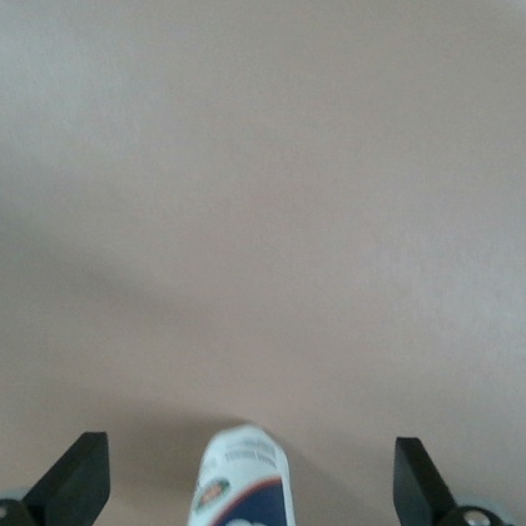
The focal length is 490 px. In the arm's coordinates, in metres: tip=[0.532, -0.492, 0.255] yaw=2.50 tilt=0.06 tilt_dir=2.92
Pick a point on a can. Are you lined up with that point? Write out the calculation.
Can: at (239, 507)
Going straight down, the gripper lands at: (254, 334)
Error right in the picture ~ -0.011 m
Error up in the picture ~ -0.083 m
Picture right, in the arm's axes = (cos(yaw), sin(yaw)) = (cos(2.50), sin(2.50)) = (-0.801, 0.598)
Picture up, in the arm's axes = (-sin(yaw), cos(yaw)) = (-0.598, -0.801)
Move = error right * picture right + error up * picture up = -0.011 * (-0.801, 0.598) + (-0.083) * (-0.598, -0.801) = (0.058, 0.060) m
New position = tip + move = (0.532, -0.492) + (0.058, 0.060) = (0.590, -0.432) m
Length of the move = sqrt(0.058**2 + 0.060**2) = 0.083 m
Lined up (within 0.02 m)? 0.083 >= 0.02, so no
